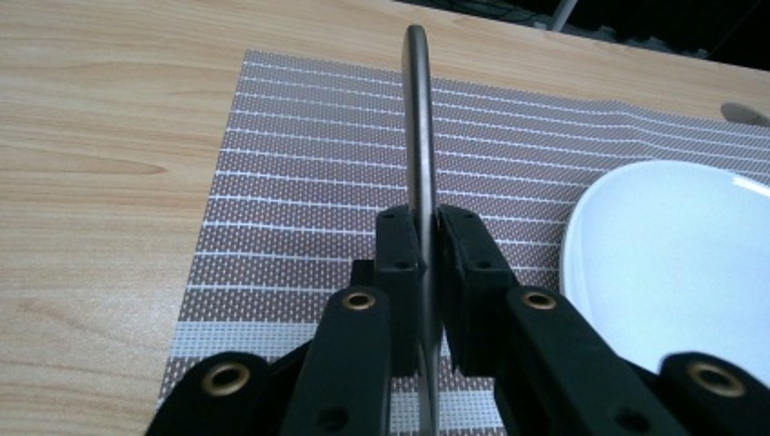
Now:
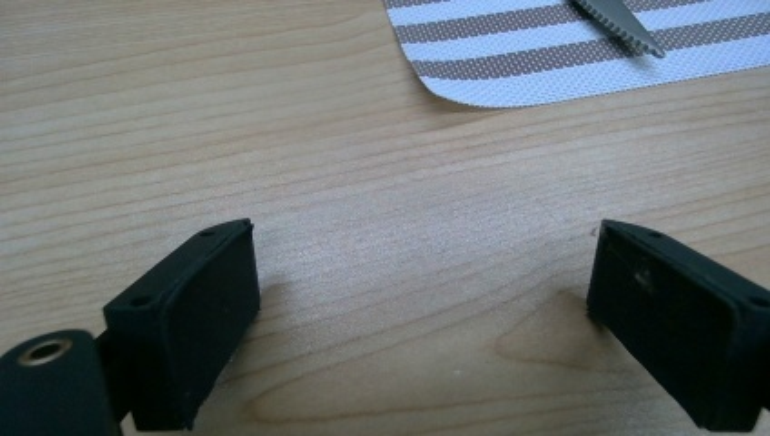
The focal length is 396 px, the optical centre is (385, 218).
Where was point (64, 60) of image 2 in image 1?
out of view
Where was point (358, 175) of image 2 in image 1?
out of view
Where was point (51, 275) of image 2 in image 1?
out of view
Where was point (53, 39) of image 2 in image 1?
out of view
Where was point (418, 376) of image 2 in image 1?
out of view
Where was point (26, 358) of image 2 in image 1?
on the gripper
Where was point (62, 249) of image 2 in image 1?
out of view
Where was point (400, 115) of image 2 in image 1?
out of view
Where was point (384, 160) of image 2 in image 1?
out of view
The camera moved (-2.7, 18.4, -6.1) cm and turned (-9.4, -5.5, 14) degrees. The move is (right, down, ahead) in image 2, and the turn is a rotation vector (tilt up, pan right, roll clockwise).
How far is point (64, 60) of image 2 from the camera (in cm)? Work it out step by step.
Same point in image 1: out of view, so can't triangulate
Estimated depth ≈ 14.0 cm
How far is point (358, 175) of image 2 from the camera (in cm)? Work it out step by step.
Same point in image 1: out of view, so can't triangulate
Estimated depth ≈ 11.8 cm
